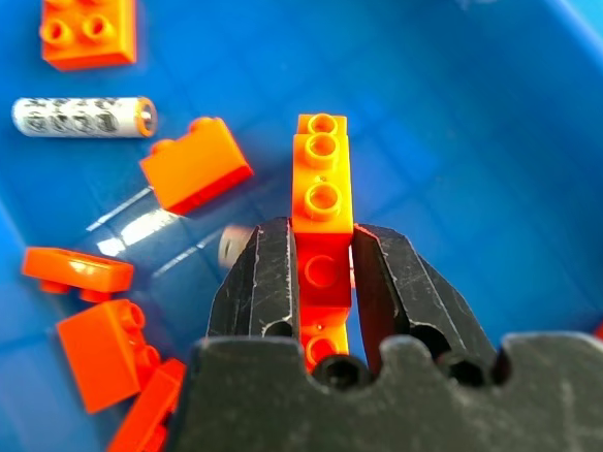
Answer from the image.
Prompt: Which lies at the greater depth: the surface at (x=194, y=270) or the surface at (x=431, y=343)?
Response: Of the surface at (x=194, y=270) and the surface at (x=431, y=343), the camera is farther from the surface at (x=194, y=270).

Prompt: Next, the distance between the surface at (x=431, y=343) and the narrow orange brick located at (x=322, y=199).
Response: Between the surface at (x=431, y=343) and the narrow orange brick located at (x=322, y=199), the distance is 5.3cm.

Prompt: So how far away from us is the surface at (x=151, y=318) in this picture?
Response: The surface at (x=151, y=318) sits 13.8cm from the camera.

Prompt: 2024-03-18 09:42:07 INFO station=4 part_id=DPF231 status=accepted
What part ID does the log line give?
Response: DPF231

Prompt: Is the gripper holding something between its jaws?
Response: Yes, it is.

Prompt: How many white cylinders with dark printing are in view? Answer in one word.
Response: One

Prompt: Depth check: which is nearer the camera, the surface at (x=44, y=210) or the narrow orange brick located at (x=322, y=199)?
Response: Comparing how far the surface at (x=44, y=210) and the narrow orange brick located at (x=322, y=199) are from the camera, the nearer is the narrow orange brick located at (x=322, y=199).

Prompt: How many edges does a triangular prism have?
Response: Nine edges

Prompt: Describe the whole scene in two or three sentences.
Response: A dark gripper is holding a narrow orange toy brick over a blue surface. Several other orange bricks are scattered on the left, along with a small white cylinder with dark printing that looks like a battery.

